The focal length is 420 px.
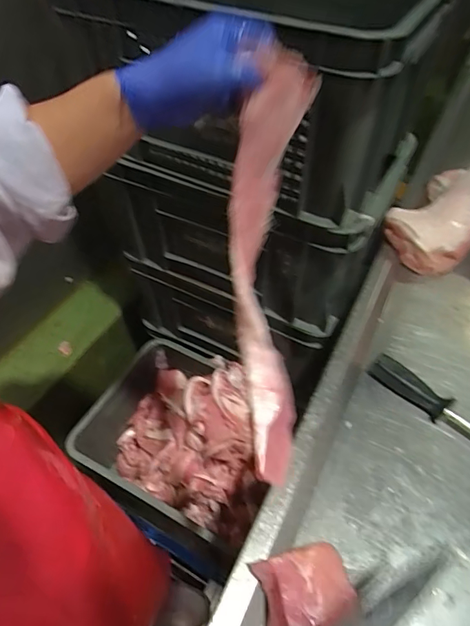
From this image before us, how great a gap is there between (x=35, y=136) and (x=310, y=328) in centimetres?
57.2

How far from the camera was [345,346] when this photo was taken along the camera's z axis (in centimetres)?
65.8

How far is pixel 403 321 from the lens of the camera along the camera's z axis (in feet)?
2.347

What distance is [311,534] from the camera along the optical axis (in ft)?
1.637

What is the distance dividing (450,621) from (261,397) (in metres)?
0.319

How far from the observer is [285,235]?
2.197 feet

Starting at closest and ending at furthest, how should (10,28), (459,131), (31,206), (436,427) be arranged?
1. (31,206)
2. (436,427)
3. (10,28)
4. (459,131)

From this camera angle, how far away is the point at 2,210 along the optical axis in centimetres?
38.7

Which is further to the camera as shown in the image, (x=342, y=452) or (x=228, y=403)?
(x=228, y=403)

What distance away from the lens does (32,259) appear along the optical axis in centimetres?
106.0

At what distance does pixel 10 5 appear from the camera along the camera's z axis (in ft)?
2.238

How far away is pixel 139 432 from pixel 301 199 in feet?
2.504

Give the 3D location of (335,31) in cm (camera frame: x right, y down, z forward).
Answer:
(10.8, -30.3, 45.0)

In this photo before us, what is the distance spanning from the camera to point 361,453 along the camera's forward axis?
1.867 ft

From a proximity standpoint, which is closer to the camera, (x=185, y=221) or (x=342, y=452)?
(x=342, y=452)

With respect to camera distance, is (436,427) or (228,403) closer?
(436,427)

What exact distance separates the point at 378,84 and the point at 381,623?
0.535 meters

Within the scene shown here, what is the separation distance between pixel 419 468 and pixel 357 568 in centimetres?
15.8

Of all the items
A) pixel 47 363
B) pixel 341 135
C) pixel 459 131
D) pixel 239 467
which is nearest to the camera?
pixel 341 135

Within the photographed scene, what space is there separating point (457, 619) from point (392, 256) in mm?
570

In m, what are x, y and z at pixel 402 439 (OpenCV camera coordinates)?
(0.233, 0.177, 0.583)

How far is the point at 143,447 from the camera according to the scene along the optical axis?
1074mm

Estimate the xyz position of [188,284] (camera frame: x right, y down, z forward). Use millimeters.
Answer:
(-99, -60, 899)
